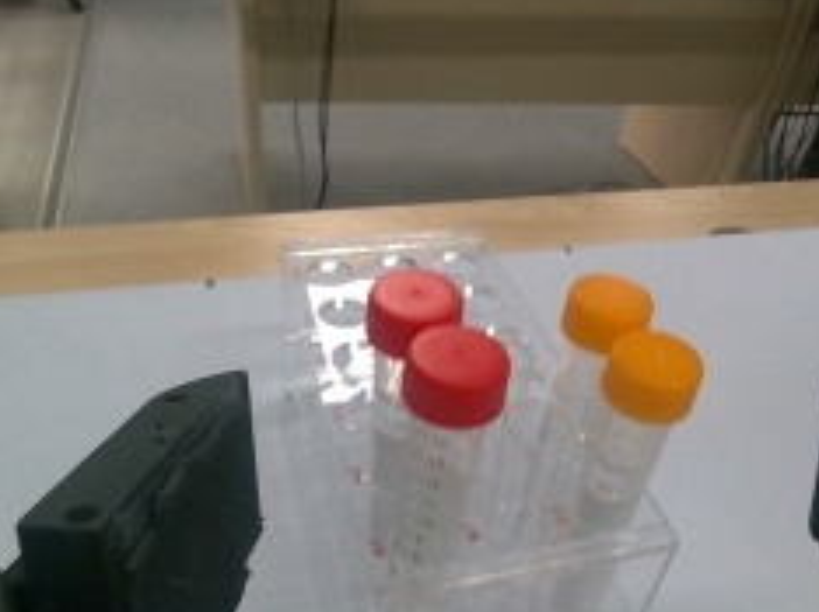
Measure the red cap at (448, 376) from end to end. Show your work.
Actual span ≈ 1.9 cm
Edge pixels: (408, 368), (504, 387)
Apparent span = √((504 - 408)² + (387 - 368)²) = 98 px
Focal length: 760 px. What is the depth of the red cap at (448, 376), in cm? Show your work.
Depth = focal length × actual span / apparent span = 760 × 1.9 / 98 = 14.7 cm
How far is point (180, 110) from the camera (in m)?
2.259
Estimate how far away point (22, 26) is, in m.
2.677
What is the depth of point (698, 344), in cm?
38.6
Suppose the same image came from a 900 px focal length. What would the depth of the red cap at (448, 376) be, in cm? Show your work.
Depth = focal length × actual span / apparent span = 900 × 1.9 / 98 = 17.4 cm
